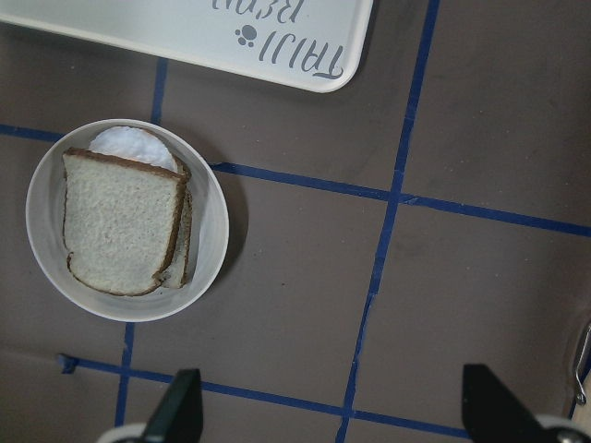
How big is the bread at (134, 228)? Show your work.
Real size ≈ 10.7 cm
Opposite edges: (65, 215), (176, 236)
Apparent size = √((176 - 65)² + (236 - 215)²) = 113 px
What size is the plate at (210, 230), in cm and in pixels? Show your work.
Real size ≈ 19.9 cm
Opposite edges: (26, 220), (228, 220)
Apparent size = 228 - 26 = 202 px
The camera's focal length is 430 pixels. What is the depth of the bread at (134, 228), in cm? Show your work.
Depth = focal length × real size / apparent size = 430 × 10.7 / 113 = 40.7 cm
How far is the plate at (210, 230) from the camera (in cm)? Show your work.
Depth = focal length × real size / apparent size = 430 × 19.9 / 202 = 42.4 cm
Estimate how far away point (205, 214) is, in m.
0.432
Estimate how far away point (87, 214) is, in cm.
40.1
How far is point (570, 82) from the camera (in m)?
0.401
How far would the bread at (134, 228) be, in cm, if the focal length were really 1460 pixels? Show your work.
Depth = focal length × real size / apparent size = 1460 × 10.7 / 113 = 138.2 cm
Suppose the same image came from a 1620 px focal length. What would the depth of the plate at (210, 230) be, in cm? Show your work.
Depth = focal length × real size / apparent size = 1620 × 19.9 / 202 = 159.6 cm
